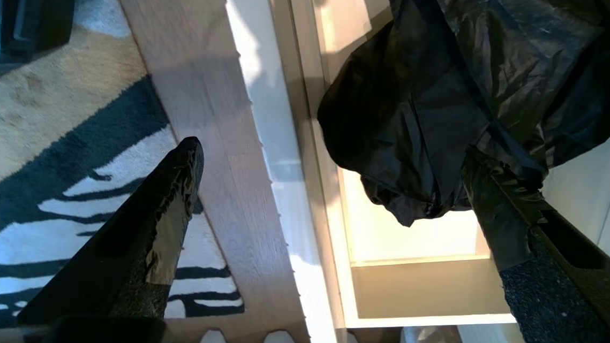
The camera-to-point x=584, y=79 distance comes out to 0.20 metres.
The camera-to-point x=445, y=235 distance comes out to 0.34 metres.
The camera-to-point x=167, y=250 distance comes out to 0.09 metres.
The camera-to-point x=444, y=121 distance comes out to 0.20 metres.
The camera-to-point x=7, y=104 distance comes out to 0.62 metres.
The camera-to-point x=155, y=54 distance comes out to 0.56 metres.
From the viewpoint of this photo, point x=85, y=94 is 0.60 metres away.
